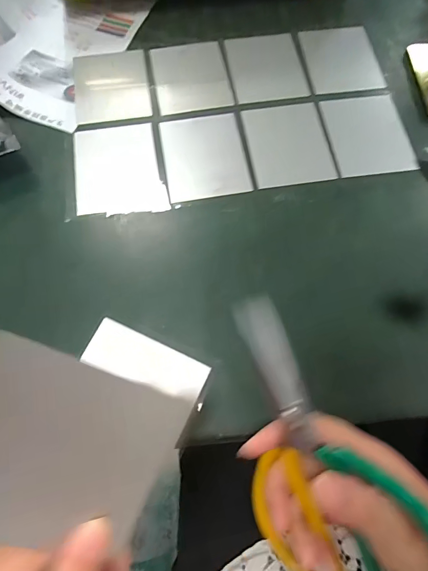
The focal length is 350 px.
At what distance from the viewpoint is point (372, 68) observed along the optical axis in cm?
39.0

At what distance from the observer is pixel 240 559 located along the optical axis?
1.076 ft

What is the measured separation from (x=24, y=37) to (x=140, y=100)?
15.2 centimetres

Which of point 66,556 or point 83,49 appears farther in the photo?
point 83,49

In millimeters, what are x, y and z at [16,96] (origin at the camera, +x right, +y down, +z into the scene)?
(-210, -201, 374)

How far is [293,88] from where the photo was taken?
1.267 feet

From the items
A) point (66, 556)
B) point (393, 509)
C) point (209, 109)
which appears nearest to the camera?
point (66, 556)

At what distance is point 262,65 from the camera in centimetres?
39.7

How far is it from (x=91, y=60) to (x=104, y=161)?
141mm

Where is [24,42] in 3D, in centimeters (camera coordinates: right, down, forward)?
(-21.0, -27.0, 39.1)

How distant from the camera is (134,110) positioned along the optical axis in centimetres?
37.7

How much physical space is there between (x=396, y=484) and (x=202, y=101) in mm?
379

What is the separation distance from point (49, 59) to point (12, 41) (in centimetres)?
3.8

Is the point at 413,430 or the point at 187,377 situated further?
the point at 413,430

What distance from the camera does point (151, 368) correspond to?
288 mm

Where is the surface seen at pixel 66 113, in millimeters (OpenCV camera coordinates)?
(-156, -183, 374)

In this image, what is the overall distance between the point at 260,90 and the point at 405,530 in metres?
0.399

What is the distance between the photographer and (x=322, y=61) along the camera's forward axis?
397mm

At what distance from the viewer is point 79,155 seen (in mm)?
353

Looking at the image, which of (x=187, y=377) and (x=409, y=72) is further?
(x=409, y=72)

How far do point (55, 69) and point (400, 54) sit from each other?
0.395 meters

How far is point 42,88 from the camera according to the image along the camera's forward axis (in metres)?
0.381

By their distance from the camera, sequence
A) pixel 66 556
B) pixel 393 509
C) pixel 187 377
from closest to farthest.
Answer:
1. pixel 66 556
2. pixel 393 509
3. pixel 187 377
